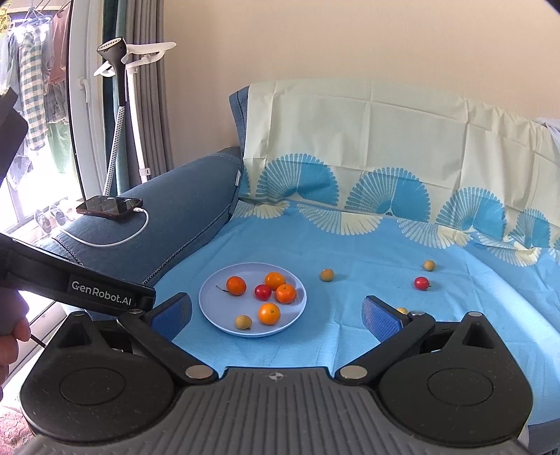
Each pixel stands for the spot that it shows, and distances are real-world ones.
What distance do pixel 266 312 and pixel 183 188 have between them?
37.6cm

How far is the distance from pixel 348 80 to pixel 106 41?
0.797 metres

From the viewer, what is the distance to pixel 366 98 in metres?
0.663

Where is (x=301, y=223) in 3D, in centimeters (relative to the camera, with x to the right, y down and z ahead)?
(6.6, -3.4, 73.7)

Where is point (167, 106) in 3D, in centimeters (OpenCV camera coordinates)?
(-50.4, -58.8, 102.1)

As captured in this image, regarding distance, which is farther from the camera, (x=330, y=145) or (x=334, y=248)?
(x=330, y=145)

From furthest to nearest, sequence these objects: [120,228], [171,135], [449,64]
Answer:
[171,135], [449,64], [120,228]

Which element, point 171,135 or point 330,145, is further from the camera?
point 171,135

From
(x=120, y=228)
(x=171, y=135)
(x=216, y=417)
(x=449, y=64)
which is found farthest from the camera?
(x=171, y=135)

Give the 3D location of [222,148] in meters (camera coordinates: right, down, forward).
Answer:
(-0.235, -0.366, 1.051)

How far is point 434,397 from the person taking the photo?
0.042 meters

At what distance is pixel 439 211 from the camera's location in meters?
0.688

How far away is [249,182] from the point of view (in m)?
0.814

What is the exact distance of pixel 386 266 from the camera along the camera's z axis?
1.853 ft

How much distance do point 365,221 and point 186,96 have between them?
0.897 metres

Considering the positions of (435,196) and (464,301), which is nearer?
(464,301)

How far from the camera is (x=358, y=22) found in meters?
0.627

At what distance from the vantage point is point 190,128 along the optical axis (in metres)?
1.047

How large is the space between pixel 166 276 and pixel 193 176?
30.3 cm

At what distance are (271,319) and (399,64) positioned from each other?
32.86 inches

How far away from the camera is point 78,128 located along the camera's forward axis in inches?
32.86

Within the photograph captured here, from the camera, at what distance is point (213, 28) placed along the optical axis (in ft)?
2.580

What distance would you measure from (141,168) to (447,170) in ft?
3.441
